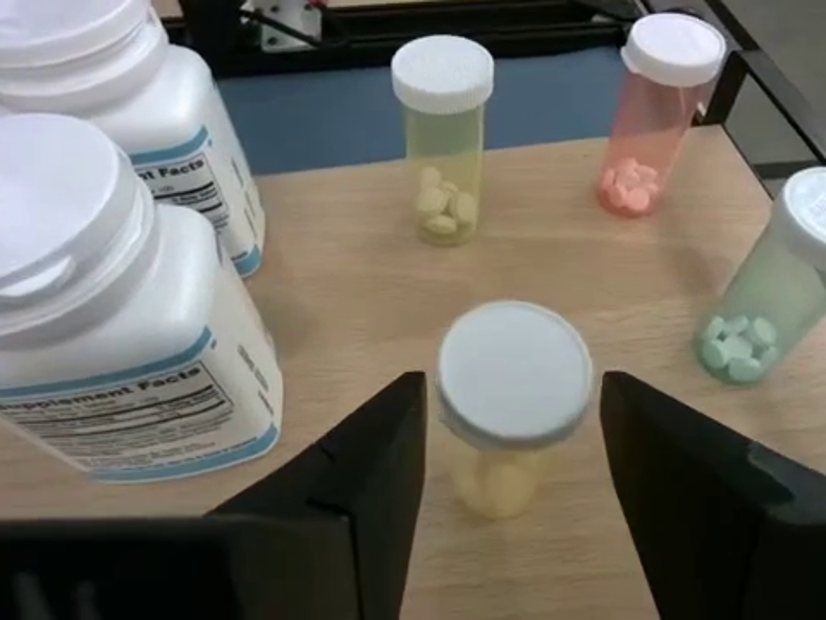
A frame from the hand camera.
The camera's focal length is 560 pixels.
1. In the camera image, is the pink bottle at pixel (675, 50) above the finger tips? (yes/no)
Yes.
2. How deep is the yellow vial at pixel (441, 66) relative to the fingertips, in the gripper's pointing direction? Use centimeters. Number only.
6.2
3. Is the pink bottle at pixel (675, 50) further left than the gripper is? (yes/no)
No.
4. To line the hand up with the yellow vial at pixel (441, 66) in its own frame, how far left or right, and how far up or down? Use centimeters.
left: 2.0, up: 6.3
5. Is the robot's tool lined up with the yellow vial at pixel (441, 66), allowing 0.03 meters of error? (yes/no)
No.
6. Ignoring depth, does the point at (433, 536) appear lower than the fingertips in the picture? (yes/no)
Yes.
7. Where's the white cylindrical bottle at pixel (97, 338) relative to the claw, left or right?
left
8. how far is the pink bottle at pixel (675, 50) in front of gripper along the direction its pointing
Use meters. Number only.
0.074
